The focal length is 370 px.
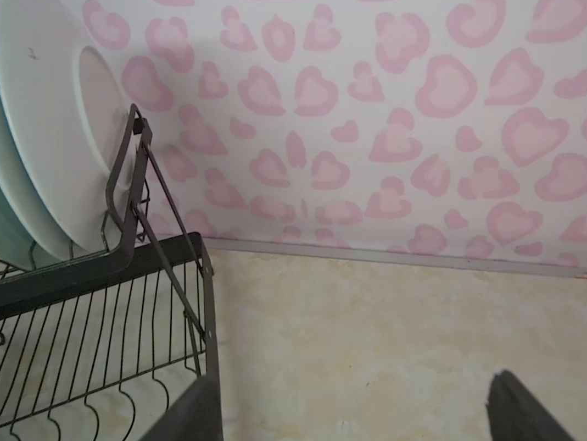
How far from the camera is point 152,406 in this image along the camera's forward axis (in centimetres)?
44.8

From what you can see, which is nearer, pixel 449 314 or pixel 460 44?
pixel 460 44

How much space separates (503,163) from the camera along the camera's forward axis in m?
0.430

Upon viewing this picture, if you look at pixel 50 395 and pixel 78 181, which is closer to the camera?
pixel 78 181

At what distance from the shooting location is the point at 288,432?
41.5 cm

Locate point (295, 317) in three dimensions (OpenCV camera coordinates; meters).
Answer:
(0.008, 0.118, 0.511)

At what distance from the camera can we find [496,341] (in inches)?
16.98

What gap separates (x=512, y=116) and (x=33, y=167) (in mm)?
443

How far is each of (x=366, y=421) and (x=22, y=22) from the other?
43.0cm

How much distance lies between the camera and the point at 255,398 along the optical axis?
0.447 meters

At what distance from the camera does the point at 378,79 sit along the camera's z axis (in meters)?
0.415

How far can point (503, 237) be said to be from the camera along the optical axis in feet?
1.649

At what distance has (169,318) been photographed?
52.8 centimetres

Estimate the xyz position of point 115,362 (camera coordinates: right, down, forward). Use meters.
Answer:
(-0.206, 0.155, 0.495)

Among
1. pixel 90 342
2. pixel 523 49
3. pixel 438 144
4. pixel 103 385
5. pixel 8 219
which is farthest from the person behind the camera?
pixel 90 342

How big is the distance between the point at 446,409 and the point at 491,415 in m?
0.356

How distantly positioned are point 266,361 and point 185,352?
9.6 centimetres

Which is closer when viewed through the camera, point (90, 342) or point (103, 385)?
point (103, 385)

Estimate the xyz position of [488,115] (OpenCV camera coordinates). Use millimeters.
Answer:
(233, -117, 399)

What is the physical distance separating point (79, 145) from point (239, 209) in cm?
35.2

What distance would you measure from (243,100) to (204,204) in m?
0.202

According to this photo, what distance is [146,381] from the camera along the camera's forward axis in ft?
1.542

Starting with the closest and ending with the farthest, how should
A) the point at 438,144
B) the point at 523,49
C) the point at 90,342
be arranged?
the point at 523,49, the point at 438,144, the point at 90,342
